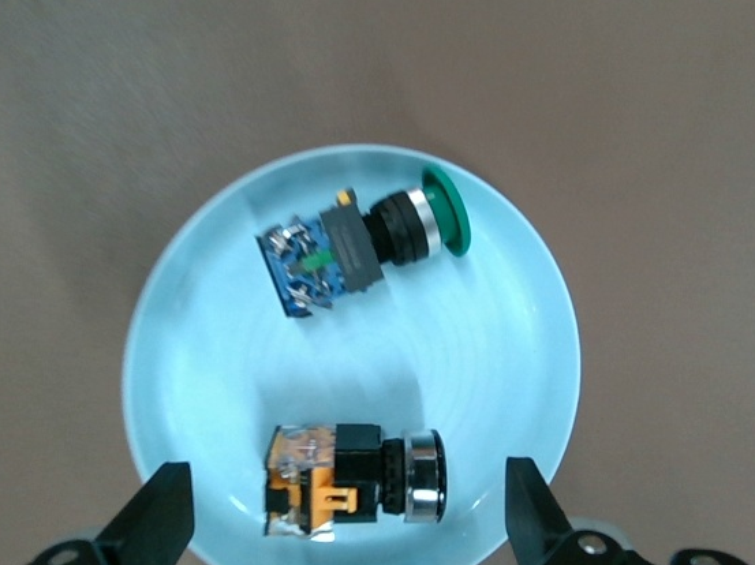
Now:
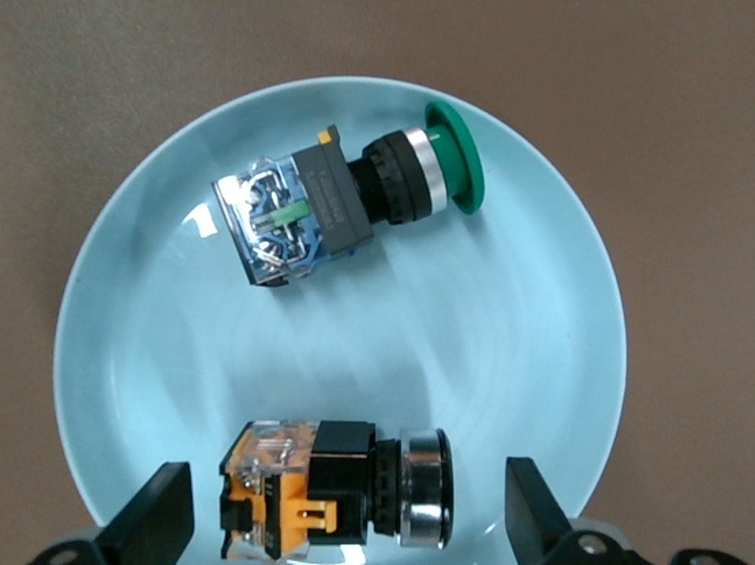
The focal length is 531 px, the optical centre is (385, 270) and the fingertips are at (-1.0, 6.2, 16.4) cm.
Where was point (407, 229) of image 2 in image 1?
[408, 268]
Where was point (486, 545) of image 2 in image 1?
[472, 519]
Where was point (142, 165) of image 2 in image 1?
[193, 220]
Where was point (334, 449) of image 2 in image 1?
[352, 447]
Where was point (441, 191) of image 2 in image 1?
[436, 239]
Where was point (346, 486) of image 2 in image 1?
[363, 476]
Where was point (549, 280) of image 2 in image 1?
[520, 307]
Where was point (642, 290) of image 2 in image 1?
[593, 312]
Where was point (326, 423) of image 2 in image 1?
[342, 426]
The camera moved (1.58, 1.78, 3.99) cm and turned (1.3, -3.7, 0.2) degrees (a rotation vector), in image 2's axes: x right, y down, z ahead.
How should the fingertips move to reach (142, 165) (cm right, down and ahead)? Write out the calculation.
In image 1: (193, 220)
Lens distortion: small
Without the rotation = (193, 220) rotated by (-1.3, 3.7, -0.2) degrees = (231, 234)
Disparity in x = 231 - 142 = 89 px
Pixels from centre = 231 - 385 = -154 px
Depth = (focal length * move right - pixels from centre * move ahead) / disparity = (531 * 1.58 - (-154) * 3.99) / 89 = (838.98 - (-614.46)) / 89 = 1453.44 / 89 = 16.3 cm
Right of the camera = (x - centre x) * depth / focal length = (142 - 385) * 16.3 / 531 = -7.5 cm
Down from the camera = (y - centre y) * depth / focal length = (165 - 270) * 16.3 / 531 = -3.2 cm
Offset = (right, down, depth) - fingertips = (-7.5, -3.2, 16.3) - (-1.0, 6.2, 16.4) = (-6.5, -9.4, -0.1) cm
Would the fingertips close on that exact spot? no
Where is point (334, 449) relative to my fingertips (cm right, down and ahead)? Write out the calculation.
In image 1: (352, 447)
Lens distortion: small
Without the rotation = (352, 447) rotated by (-1.3, 3.7, -0.2) degrees = (387, 460)
Disparity in x = 387 - 334 = 53 px
Pixels from centre = 387 - 385 = 2 px
Depth = (focal length * move right - pixels from centre * move ahead) / disparity = (531 * 1.58 - 2 * 3.99) / 53 = (838.98 - 7.98) / 53 = 831 / 53 = 15.7 cm
Right of the camera = (x - centre x) * depth / focal length = (334 - 385) * 15.7 / 531 = -1.5 cm
Down from the camera = (y - centre y) * depth / focal length = (449 - 270) * 15.7 / 531 = 5.3 cm
Offset = (right, down, depth) - fingertips = (-1.5, 5.3, 15.7) - (-1.0, 6.2, 16.4) = (-0.5, -0.9, -0.7) cm
Would the fingertips close on that exact spot? yes
